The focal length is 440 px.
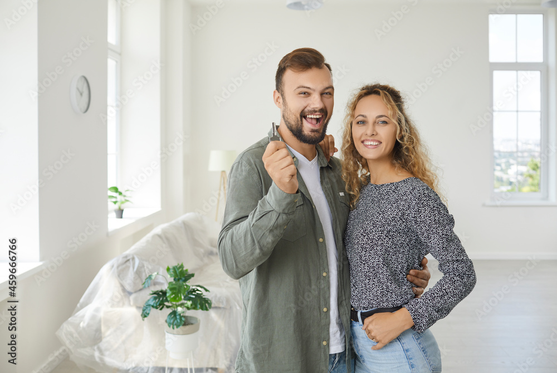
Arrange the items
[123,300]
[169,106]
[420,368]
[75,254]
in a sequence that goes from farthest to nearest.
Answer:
[169,106], [75,254], [123,300], [420,368]

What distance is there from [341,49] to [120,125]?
10.1 feet

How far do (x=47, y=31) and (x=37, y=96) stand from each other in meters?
0.44

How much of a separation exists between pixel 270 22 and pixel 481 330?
455 cm

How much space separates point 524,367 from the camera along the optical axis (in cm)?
300

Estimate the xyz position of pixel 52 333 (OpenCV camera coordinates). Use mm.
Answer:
(-1480, 959, 2902)

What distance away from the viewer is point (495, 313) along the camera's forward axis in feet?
13.3

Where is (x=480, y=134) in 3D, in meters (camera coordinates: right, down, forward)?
(2.76, -0.71, 6.08)

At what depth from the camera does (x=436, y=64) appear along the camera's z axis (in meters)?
6.07

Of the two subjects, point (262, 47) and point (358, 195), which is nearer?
point (358, 195)

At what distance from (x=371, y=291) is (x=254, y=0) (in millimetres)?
5418

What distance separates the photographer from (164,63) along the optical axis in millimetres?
5559

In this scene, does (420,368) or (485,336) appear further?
(485,336)

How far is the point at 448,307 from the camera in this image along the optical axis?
1.19 metres

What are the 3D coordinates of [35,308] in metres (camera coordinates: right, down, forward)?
(-1.46, 0.74, 2.68)

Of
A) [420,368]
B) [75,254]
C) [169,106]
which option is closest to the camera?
[420,368]

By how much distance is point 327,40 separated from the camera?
608 centimetres

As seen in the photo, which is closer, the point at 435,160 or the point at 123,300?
the point at 123,300

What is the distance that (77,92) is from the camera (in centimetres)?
319

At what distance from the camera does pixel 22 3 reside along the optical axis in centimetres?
257

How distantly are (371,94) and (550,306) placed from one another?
3887 mm

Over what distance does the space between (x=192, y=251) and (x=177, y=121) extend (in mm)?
2297

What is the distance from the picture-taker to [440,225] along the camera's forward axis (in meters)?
1.18
